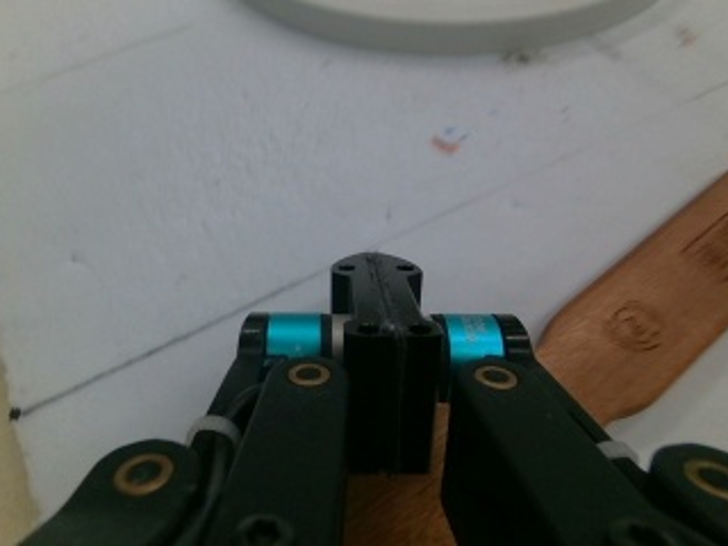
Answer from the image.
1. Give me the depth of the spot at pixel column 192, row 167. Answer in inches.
5.8 inches.
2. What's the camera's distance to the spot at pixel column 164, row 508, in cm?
4.5 centimetres.
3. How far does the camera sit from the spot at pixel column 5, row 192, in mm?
141 millimetres.
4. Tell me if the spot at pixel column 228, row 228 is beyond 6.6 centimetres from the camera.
Yes.
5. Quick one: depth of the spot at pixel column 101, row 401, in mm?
109 millimetres.
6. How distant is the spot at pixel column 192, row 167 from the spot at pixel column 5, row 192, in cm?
5.8 centimetres.
